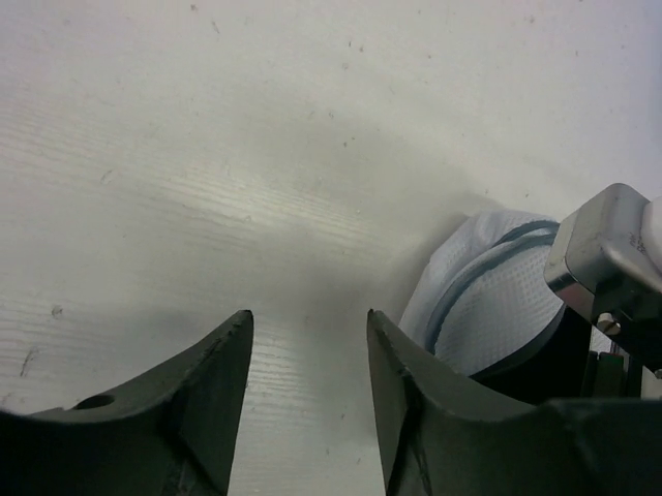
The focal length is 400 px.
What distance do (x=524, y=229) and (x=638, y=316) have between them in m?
0.16

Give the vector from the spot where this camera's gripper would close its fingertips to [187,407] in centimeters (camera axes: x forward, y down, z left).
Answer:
(-7.0, 0.6, 2.1)

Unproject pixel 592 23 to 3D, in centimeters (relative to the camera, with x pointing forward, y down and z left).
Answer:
(34.7, -19.9, -22.2)

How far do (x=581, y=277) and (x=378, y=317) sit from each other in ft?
0.20

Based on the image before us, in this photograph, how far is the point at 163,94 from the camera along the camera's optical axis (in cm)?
18.9

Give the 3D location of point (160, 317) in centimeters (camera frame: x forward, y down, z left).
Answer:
(19.0, 3.1, 8.4)

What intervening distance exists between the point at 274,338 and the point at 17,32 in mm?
175

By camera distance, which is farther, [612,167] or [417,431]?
[612,167]

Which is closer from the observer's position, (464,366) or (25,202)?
(25,202)

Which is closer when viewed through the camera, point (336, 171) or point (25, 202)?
point (25, 202)

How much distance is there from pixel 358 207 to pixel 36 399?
179 millimetres

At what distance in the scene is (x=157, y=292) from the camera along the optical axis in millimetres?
189

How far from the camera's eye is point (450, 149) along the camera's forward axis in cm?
27.2

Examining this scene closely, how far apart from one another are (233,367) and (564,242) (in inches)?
4.26

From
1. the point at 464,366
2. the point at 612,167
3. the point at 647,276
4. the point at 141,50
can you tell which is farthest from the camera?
the point at 612,167

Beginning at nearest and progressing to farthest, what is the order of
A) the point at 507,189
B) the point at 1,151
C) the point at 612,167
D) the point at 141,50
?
the point at 1,151
the point at 141,50
the point at 507,189
the point at 612,167

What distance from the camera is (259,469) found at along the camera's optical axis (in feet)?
0.70

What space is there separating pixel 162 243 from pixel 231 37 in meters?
0.11

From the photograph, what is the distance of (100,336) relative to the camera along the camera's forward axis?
0.18 m

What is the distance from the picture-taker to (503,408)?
66 millimetres

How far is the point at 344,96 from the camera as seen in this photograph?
0.23m

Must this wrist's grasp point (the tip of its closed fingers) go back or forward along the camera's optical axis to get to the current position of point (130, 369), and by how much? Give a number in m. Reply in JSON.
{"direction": "forward", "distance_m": 0.036}

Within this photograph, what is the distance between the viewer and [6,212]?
0.531 feet

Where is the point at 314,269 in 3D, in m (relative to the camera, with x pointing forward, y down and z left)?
(0.227, 0.010, 0.013)

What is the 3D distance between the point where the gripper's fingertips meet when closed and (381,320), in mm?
28

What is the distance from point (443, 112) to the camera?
0.27 meters

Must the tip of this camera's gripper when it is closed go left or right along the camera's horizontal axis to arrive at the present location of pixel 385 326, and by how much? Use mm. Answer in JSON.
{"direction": "right", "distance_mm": 23}
